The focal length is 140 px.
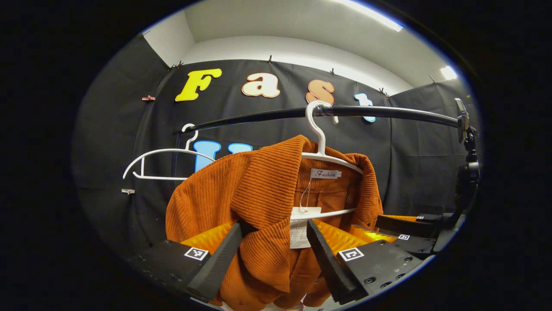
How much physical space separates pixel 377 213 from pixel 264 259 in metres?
0.208

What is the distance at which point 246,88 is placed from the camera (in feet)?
2.440

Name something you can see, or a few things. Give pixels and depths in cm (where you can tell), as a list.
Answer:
- paper tag (299,224): 18.8 cm
- white plastic hanger (321,151)
- black horizontal rail (388,111): 13.8 cm

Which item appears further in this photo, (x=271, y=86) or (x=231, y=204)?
(x=271, y=86)

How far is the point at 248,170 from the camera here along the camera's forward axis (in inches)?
5.56

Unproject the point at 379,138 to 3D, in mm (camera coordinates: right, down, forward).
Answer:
(751, -168, 785)

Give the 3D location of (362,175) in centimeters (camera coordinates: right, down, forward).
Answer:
(15.0, 3.4, 20.4)

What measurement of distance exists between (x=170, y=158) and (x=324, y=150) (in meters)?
0.838

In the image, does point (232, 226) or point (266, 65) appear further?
point (266, 65)

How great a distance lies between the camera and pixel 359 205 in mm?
185

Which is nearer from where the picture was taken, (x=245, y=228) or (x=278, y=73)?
(x=245, y=228)

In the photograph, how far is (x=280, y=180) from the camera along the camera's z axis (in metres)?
0.139

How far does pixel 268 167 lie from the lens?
5.63 inches

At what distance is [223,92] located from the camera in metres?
0.722

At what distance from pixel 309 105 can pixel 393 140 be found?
3.398ft

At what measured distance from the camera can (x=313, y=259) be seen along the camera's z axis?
188 millimetres

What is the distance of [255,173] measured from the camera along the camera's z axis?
141 millimetres

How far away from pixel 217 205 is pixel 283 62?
43.40 inches
